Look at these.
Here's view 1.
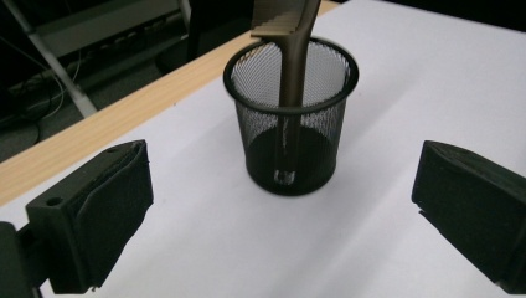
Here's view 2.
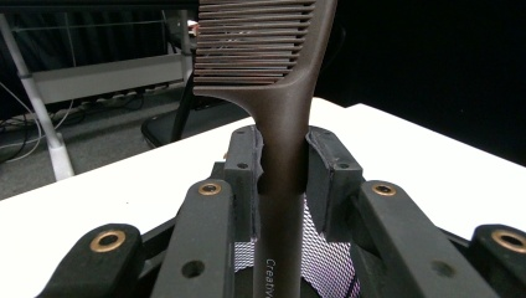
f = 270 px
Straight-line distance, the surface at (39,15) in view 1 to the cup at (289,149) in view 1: 1877 mm.
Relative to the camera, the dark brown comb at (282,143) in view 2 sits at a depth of 98 mm.
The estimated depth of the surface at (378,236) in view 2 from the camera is 63 mm.
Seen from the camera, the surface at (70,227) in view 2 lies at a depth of 220 mm.
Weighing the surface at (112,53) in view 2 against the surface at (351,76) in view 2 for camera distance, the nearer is the surface at (351,76) in view 2.
